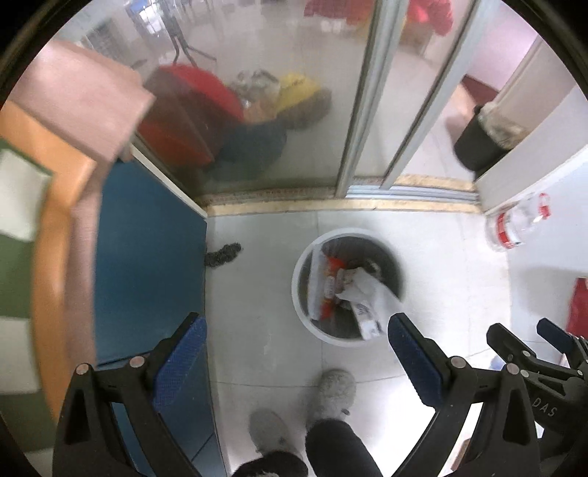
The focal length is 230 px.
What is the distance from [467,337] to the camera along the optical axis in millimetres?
649

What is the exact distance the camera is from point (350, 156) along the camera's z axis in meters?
0.538

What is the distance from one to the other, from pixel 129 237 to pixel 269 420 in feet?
2.333

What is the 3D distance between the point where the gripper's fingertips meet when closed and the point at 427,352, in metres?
0.079

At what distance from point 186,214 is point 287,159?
317 mm

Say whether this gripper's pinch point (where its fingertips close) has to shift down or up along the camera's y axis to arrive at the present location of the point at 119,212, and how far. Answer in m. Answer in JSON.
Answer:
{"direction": "up", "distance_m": 0.093}

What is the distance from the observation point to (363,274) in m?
0.538

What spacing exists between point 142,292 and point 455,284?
37.98 inches

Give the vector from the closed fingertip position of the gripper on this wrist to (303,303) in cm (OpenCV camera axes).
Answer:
(1.5, 8.2, 33.9)

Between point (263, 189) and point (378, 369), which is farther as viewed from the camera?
point (263, 189)

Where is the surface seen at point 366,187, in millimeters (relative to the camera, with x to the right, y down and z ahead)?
(260, -229, 782)

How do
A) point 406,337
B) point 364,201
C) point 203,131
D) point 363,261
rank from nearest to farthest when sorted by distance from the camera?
point 406,337 → point 203,131 → point 363,261 → point 364,201

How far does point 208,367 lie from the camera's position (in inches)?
24.55

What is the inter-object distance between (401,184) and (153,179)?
0.828 m

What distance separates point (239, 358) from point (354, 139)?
0.723 metres

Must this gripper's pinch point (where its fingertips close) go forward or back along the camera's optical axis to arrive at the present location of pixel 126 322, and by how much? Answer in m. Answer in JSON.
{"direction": "forward", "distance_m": 0.151}

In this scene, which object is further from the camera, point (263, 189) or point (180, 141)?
point (263, 189)

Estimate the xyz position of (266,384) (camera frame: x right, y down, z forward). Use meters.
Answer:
(-0.100, 0.449, 0.641)

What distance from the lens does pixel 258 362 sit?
659 mm

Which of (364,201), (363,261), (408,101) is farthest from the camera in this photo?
(364,201)

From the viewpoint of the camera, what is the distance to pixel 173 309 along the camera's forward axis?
1.475 feet

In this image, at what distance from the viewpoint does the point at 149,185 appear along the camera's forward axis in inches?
14.16

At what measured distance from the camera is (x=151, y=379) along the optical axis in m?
0.062

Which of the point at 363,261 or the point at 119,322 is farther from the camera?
the point at 363,261

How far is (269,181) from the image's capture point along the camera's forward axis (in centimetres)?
72.0

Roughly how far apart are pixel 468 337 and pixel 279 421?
2.589 feet

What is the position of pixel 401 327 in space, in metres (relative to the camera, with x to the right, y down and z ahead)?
(0.051, 0.038, 0.096)
